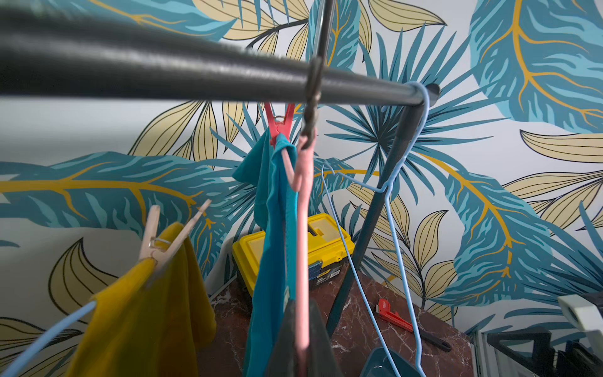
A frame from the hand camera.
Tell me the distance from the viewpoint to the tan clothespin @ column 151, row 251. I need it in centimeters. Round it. It's 17cm away.
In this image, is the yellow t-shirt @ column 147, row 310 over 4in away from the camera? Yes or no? yes
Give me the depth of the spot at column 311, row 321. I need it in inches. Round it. 3in.
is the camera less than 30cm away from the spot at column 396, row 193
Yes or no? no
